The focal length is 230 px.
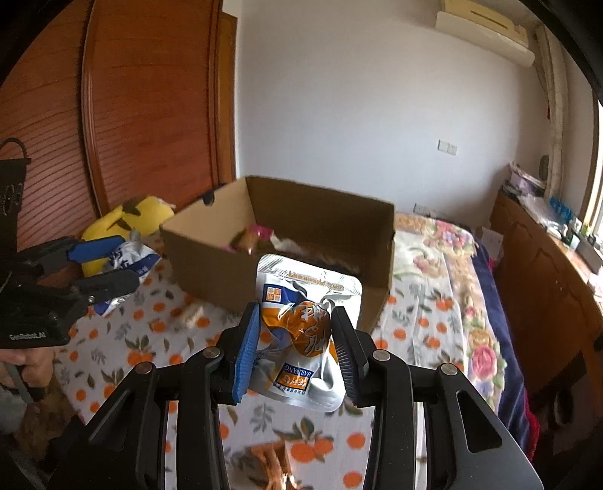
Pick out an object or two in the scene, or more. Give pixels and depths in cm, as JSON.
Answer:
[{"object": "open cardboard box", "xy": [211, 264], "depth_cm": 27.0}, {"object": "yellow plush toy", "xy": [124, 222], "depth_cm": 60.5}, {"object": "small pale snack", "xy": [190, 314], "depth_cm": 29.8}, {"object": "orange-print sheet", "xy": [150, 339], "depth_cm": 26.7}]

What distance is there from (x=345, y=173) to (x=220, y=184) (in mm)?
1133

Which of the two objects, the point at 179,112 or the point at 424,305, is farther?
the point at 179,112

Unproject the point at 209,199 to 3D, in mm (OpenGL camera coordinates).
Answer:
(-146, 87, -374)

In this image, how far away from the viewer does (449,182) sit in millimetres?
1587

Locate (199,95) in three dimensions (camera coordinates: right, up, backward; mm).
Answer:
(-471, 764, -891)

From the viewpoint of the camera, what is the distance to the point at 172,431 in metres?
0.165

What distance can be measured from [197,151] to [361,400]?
1231 millimetres

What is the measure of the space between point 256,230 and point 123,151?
0.686 metres

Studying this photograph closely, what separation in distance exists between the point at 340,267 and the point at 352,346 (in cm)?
34.6

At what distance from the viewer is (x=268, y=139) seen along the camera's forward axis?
2.004m

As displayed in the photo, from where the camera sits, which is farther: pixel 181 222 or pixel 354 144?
pixel 354 144

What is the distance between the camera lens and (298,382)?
0.342 feet

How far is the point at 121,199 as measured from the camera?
2.291 feet

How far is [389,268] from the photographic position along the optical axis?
0.758 feet

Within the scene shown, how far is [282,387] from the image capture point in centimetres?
10.2

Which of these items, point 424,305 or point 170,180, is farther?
point 170,180
